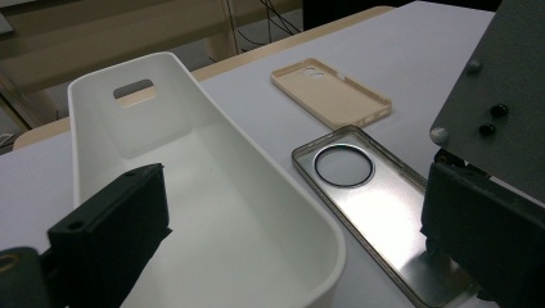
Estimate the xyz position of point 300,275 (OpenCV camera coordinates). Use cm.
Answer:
(1.8, 8.0, 18.3)

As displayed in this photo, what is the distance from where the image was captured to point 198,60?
7.222ft

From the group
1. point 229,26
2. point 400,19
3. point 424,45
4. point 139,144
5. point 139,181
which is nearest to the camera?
point 139,181

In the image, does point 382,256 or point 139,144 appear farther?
point 139,144

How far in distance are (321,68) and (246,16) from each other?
4.866 feet

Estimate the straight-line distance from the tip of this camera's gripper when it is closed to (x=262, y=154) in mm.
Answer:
38

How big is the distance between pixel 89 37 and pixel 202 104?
5.022ft

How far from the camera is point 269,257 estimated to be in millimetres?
203

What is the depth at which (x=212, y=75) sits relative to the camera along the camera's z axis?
497mm

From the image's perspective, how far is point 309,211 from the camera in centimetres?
12.5

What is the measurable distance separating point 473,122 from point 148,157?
288 millimetres

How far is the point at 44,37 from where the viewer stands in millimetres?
1297

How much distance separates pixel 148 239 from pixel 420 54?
459 mm

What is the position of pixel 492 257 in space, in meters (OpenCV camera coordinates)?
(0.054, 0.025, 0.067)

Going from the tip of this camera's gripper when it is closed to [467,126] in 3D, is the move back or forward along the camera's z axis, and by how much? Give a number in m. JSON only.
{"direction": "forward", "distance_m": 0.032}

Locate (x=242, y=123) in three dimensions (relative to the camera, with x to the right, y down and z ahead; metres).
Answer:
(-0.036, -0.037, 0.336)

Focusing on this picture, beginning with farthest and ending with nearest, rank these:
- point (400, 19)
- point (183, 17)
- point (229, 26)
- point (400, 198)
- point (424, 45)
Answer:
point (229, 26) > point (183, 17) > point (400, 19) > point (424, 45) > point (400, 198)

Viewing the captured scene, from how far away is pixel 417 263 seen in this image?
0.188 m

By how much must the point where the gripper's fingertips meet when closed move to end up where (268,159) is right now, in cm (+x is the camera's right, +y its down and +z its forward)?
(-1.2, -0.5, 3.1)

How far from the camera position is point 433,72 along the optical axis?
0.375m

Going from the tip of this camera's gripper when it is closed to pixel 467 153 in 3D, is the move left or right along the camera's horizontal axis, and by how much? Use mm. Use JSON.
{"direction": "right", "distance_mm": 92}

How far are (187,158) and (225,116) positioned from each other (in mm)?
132

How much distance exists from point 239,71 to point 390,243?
0.345m

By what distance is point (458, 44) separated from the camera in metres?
0.429

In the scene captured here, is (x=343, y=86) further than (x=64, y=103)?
No

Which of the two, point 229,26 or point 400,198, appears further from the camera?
point 229,26

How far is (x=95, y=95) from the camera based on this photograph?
0.880ft
